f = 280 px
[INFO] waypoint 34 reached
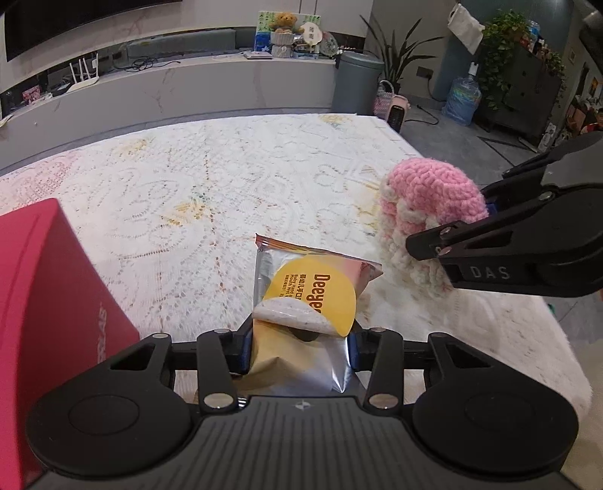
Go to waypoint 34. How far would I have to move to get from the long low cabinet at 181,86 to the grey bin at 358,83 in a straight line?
That's roughly 956 mm.

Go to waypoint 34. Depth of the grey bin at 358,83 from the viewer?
Around 1304 mm.

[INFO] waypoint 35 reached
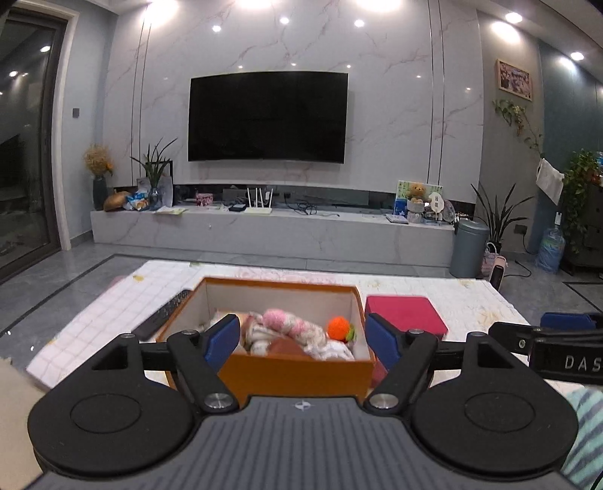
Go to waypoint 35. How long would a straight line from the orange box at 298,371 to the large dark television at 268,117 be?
Around 1929 mm, point to point.

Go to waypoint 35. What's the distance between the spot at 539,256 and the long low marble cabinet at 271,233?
That's roughly 2510 mm.

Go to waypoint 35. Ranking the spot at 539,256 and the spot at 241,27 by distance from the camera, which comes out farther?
My answer is the spot at 539,256.

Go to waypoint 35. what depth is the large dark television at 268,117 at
Maybe 1876 mm.

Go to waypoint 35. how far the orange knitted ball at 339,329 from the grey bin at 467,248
It's about 1657 mm.

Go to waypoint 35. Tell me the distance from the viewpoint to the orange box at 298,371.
Roughly 329 mm from the viewpoint.

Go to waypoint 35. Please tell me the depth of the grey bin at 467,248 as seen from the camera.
Roughly 1719 mm from the viewpoint.

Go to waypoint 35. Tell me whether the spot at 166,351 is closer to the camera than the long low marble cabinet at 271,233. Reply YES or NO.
YES

